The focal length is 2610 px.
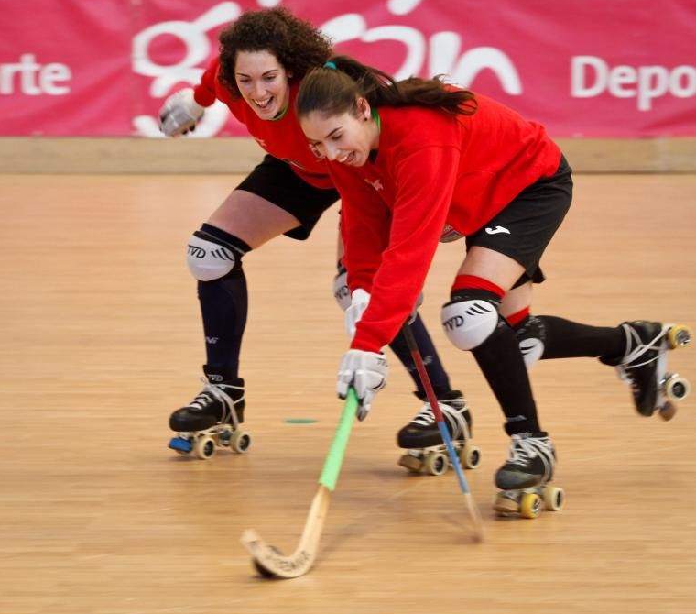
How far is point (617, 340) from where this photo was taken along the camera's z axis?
7153 mm

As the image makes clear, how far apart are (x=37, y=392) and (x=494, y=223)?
8.58ft

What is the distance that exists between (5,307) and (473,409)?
342 cm

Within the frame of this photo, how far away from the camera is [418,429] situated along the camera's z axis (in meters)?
6.88

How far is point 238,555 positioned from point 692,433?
2.25 metres

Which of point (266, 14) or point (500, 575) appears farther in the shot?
point (266, 14)

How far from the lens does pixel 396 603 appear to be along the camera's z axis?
5091 millimetres

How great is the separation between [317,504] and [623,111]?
44.3ft

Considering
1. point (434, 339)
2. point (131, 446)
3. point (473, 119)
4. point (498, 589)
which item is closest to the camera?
point (498, 589)

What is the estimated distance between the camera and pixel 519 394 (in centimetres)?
618

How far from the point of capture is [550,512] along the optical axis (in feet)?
20.5

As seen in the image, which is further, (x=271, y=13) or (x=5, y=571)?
(x=271, y=13)

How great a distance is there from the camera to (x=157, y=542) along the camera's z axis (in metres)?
5.82

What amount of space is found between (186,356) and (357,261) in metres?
3.27

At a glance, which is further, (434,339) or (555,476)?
(434,339)

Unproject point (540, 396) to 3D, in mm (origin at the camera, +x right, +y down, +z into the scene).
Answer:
(620, 287, 8407)

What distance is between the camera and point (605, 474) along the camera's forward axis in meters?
6.82

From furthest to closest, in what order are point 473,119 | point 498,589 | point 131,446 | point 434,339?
point 434,339, point 131,446, point 473,119, point 498,589

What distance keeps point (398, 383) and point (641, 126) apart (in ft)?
33.4

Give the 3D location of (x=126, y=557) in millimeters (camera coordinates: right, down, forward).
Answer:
(-475, 538, 5614)

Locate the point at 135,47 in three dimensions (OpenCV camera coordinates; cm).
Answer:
(-152, -186, 1870)

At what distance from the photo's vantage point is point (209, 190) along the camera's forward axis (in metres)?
17.3

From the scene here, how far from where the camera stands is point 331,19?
18.7 meters
